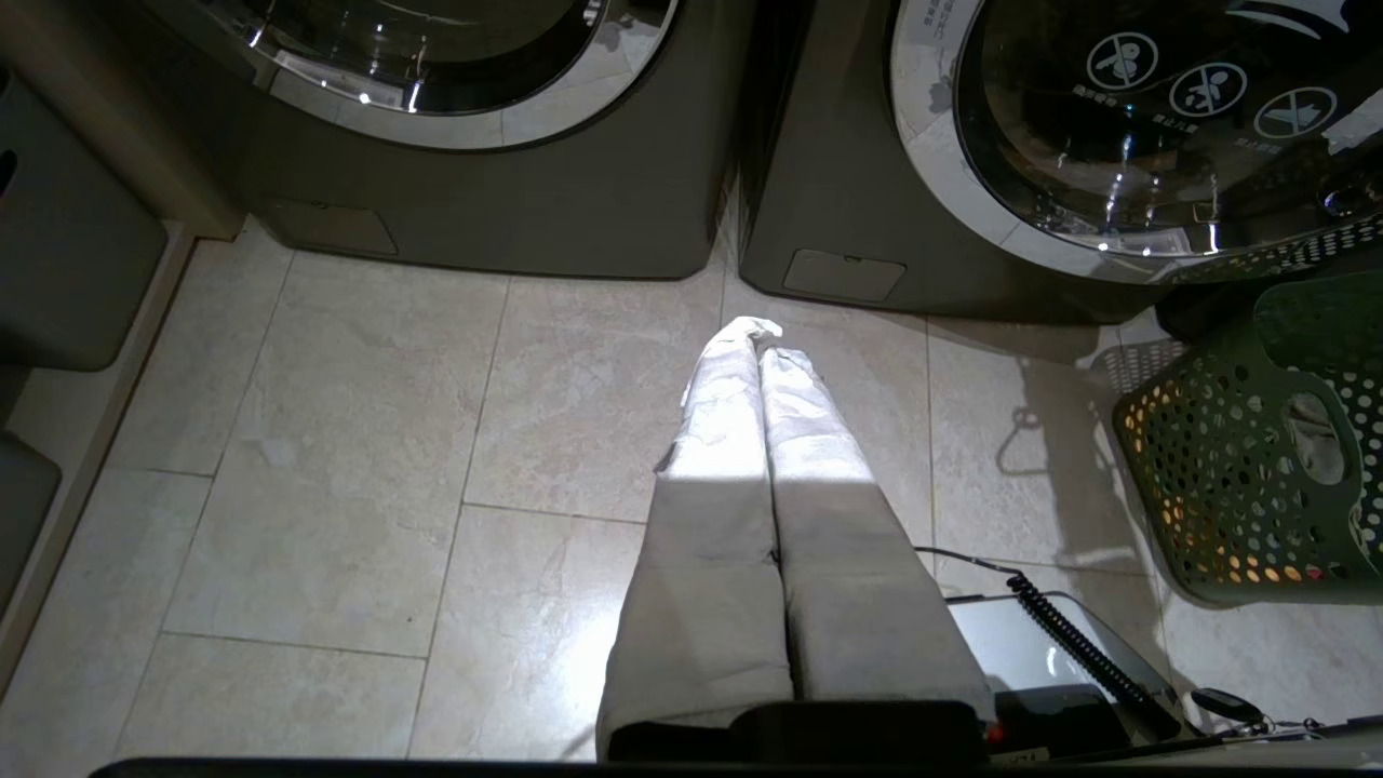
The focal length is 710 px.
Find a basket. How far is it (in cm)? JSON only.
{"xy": [1241, 475], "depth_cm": 87.5}
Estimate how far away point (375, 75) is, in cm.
77.7
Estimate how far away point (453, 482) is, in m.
1.016
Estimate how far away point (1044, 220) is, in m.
0.806
